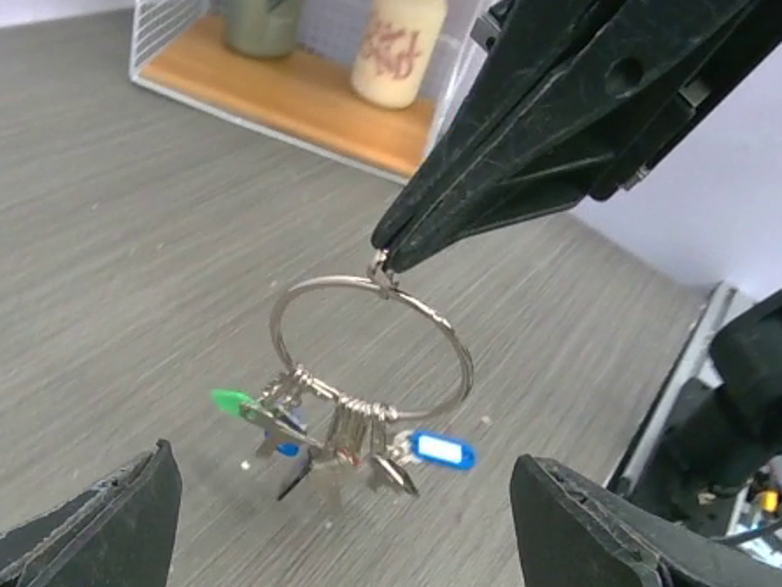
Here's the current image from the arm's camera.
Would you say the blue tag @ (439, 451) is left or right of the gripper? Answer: right
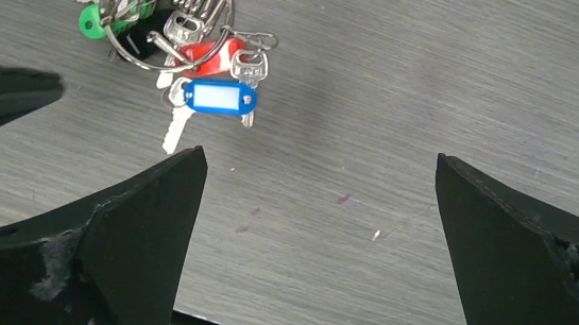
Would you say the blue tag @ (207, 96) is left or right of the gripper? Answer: left
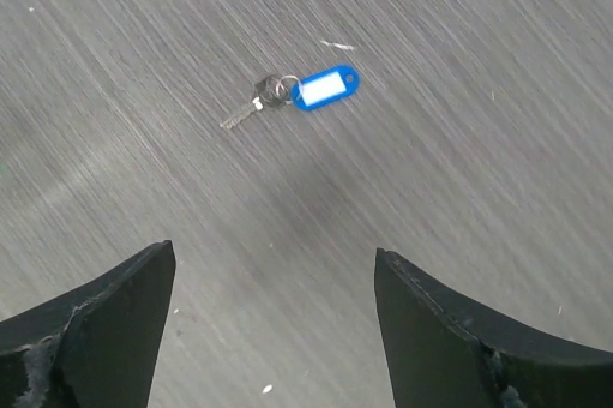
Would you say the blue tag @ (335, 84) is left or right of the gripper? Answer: right
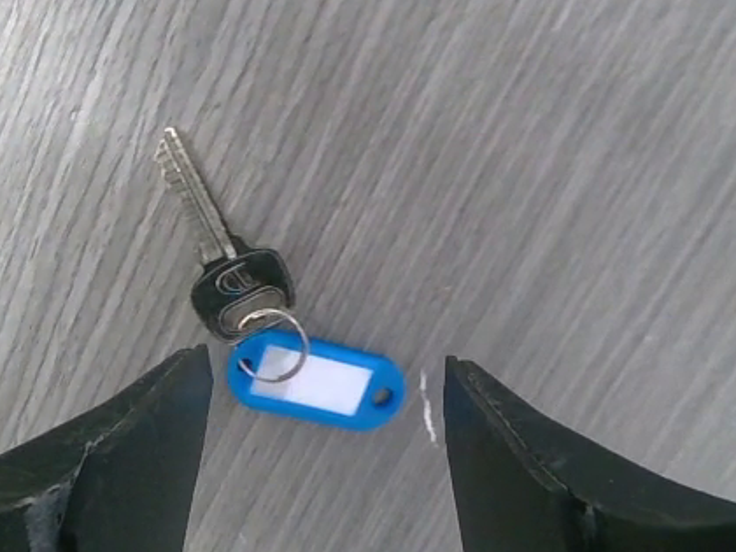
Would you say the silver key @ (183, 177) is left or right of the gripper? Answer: left
